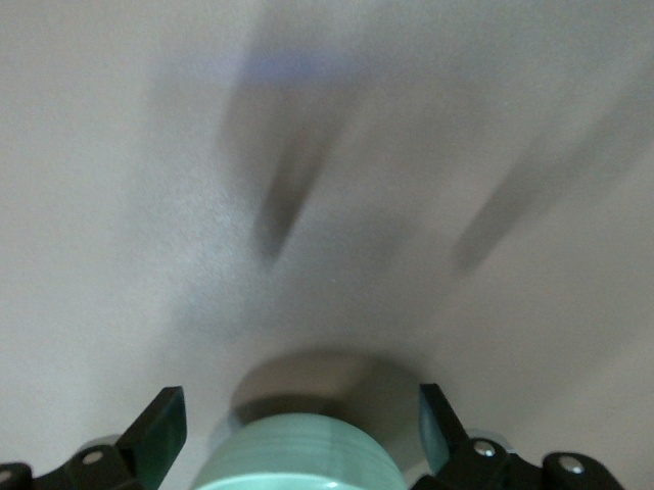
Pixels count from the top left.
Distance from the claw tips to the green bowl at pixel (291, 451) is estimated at five centimetres.
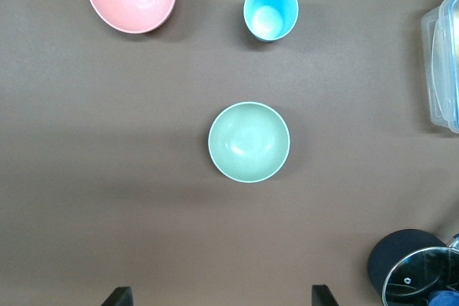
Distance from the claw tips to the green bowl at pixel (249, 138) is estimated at forty-one centimetres.
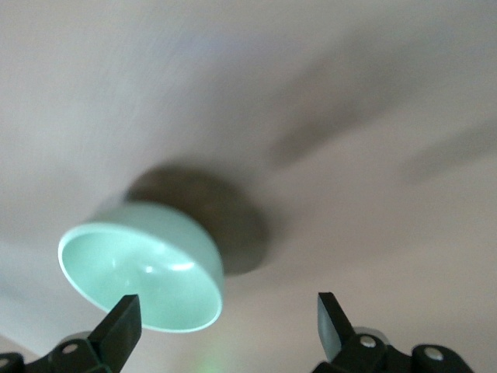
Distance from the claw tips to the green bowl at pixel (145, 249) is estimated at fifteen centimetres.
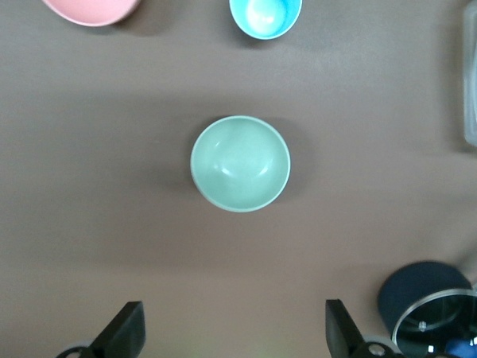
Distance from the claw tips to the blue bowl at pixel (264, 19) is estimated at thirty-seven centimetres.
